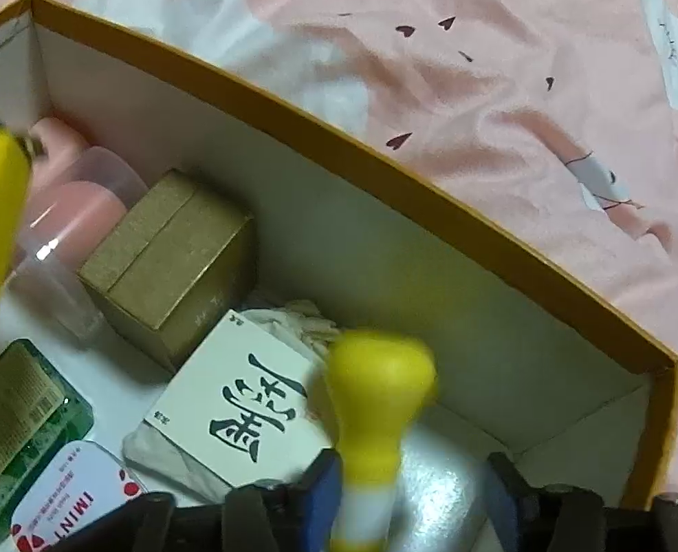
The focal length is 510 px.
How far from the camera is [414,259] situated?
163 mm

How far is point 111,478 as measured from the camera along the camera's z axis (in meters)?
0.17

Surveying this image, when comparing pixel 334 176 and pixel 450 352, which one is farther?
pixel 450 352

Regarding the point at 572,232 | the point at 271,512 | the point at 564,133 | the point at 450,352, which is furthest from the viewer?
the point at 564,133

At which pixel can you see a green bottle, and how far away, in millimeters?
(4, 422), 166 millimeters

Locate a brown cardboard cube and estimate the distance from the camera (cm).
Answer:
(169,264), 17.8 cm

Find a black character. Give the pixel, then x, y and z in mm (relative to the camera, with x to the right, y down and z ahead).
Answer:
(237, 401), at (-38, 45, 185)

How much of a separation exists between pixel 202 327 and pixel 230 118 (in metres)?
0.08

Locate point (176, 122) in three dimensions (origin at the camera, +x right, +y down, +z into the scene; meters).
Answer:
(-0.061, -0.057, 0.179)

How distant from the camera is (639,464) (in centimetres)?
11.5

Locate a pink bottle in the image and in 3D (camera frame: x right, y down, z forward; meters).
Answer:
[73, 202], at (-0.111, -0.033, 0.192)

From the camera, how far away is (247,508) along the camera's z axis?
0.280ft

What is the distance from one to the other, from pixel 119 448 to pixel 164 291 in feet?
0.25

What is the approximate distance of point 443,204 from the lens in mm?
143

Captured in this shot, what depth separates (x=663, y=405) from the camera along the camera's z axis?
4.73 inches

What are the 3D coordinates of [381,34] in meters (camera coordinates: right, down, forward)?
(0.018, -0.131, 0.255)

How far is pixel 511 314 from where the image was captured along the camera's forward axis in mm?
154

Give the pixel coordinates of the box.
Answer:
[355,147]

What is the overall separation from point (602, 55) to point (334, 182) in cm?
33.4

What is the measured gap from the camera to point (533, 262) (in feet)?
0.45

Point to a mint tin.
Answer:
(73, 519)

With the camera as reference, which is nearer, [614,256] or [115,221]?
[115,221]

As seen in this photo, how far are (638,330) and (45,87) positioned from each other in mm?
270
